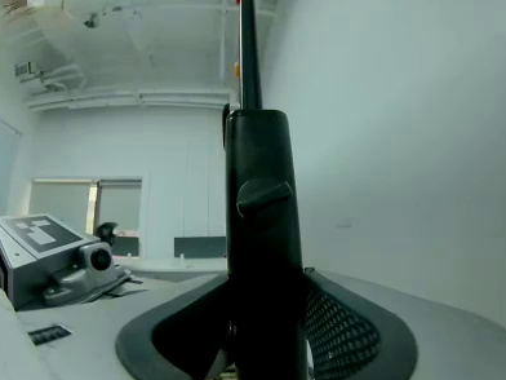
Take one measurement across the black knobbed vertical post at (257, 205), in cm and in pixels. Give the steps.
Actual span ~ 3.6 cm
Edge pixels: (228, 208), (296, 203)
Span in pixels = sqrt((296 - 228)**2 + (208 - 203)**2) = 68 px
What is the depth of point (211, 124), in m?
2.50
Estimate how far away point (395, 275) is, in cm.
46.4
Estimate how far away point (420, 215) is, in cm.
41.1
